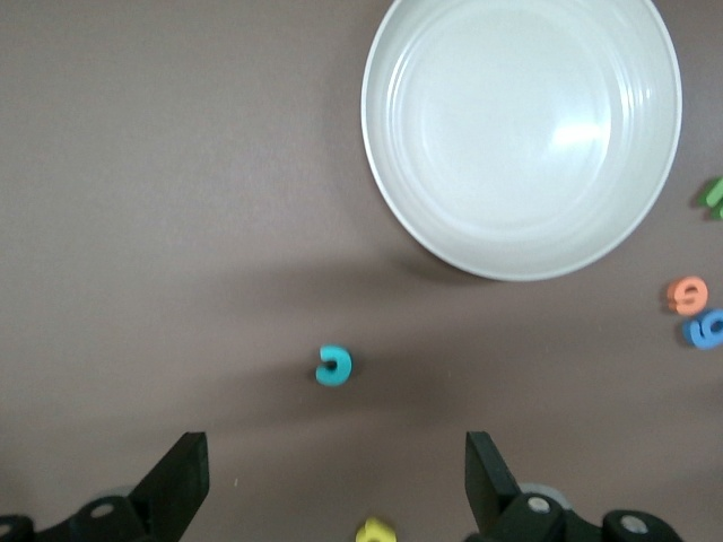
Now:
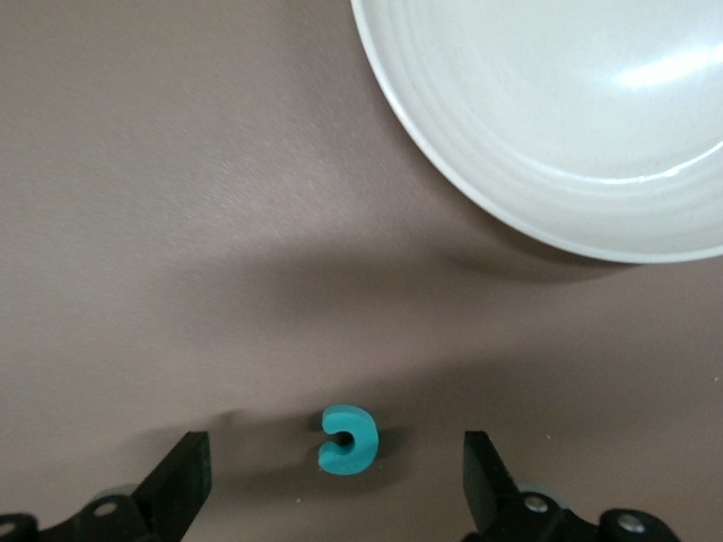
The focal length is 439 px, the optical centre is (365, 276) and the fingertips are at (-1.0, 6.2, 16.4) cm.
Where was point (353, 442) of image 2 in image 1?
[337, 367]
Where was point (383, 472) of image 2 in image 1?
[353, 386]
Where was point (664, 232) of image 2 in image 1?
[520, 263]
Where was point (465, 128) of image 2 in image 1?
[417, 194]
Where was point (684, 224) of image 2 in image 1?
[532, 259]
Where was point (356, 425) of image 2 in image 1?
[339, 357]
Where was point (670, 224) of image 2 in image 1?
[524, 259]
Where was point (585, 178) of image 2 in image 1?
[482, 229]
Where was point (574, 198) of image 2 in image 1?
[474, 240]
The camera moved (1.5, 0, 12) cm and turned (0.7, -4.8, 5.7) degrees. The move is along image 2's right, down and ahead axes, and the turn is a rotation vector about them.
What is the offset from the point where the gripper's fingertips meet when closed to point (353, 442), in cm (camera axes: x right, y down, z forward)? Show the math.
Same point in image 1: (337, 367)
Lens distortion: small
Without the rotation = (337, 367) rotated by (-0.7, 4.8, -5.7) degrees = (383, 373)
Disparity in y = 373 - 442 = -69 px
Pixels from centre = 373 - 276 = 97 px
Depth = (focal length * move down - pixels from centre * move ahead) / disparity = (439 * 0 - 97 * 12) / (-69) = (0 - 1164) / (-69) = -1164 / (-69) = 16.9 cm
Right of the camera = (x - centre x) * depth / focal length = (353 - 365) * 16.9 / 439 = -0.5 cm
Down from the camera = (y - centre y) * depth / focal length = (442 - 276) * 16.9 / 439 = 6.4 cm
From the fingertips = (right, down, depth) - fingertips = (-0.5, 6.4, 16.9) - (-1.0, 6.2, 16.4) = (0.5, 0.2, 0.5) cm
Between the fingers? yes
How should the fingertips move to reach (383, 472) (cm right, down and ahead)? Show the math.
Same point in image 1: (353, 386)
Lens distortion: small
Without the rotation = (353, 386) rotated by (-0.7, 4.8, -5.7) degrees = (401, 391)
Disparity in y = 391 - 472 = -81 px
Pixels from centre = 391 - 276 = 115 px
Depth = (focal length * move down - pixels from centre * move ahead) / disparity = (439 * 0 - 115 * 12) / (-81) = (0 - 1380) / (-81) = -1380 / (-81) = 17.0 cm
Right of the camera = (x - centre x) * depth / focal length = (383 - 365) * 17.0 / 439 = 0.7 cm
Down from the camera = (y - centre y) * depth / focal length = (472 - 276) * 17.0 / 439 = 7.6 cm
From the fingertips = (right, down, depth) - fingertips = (0.7, 7.6, 17.0) - (-1.0, 6.2, 16.4) = (1.7, 1.4, 0.6) cm
Between the fingers? maybe
